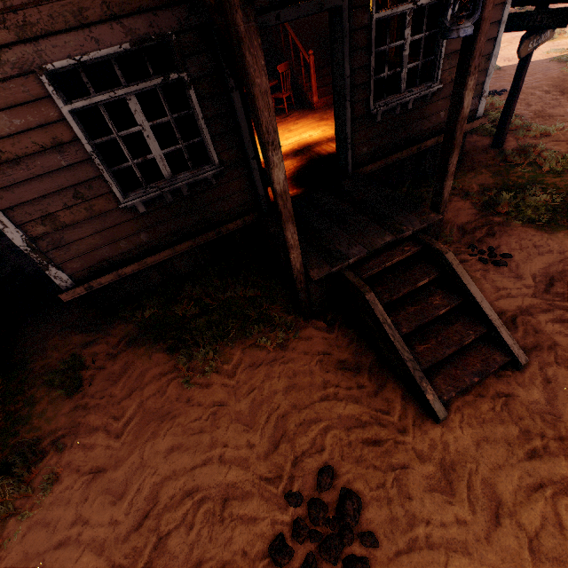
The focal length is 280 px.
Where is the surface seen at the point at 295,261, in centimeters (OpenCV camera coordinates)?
(14, -26, 326)

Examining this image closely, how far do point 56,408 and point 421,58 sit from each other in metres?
7.33

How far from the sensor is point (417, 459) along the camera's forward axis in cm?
279

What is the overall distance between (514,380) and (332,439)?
2117 millimetres

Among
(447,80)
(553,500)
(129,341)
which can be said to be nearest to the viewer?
(553,500)

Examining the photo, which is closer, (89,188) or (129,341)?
(89,188)

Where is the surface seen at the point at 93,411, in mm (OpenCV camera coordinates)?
(-2355, 1576, 3514)

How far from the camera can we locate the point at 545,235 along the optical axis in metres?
4.50

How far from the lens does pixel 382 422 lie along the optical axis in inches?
122

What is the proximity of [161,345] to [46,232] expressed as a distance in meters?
2.05

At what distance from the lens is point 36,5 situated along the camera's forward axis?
2586mm

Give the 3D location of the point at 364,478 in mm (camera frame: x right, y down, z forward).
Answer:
(782, 1896, 2764)

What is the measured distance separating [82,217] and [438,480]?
501cm

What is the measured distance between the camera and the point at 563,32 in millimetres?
12719

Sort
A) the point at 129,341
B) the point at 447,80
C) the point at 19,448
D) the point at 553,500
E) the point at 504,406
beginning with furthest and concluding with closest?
the point at 447,80 → the point at 129,341 → the point at 19,448 → the point at 504,406 → the point at 553,500

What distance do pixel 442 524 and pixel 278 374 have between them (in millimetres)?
2028

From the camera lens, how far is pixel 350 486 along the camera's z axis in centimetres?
274

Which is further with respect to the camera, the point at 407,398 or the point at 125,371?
the point at 125,371

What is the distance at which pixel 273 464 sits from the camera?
9.48 ft

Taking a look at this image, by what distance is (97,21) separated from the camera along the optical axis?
2787 millimetres

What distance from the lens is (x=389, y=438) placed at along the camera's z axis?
9.68 ft

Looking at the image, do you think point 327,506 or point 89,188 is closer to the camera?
point 327,506

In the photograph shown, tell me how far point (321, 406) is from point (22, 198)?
4.24 meters
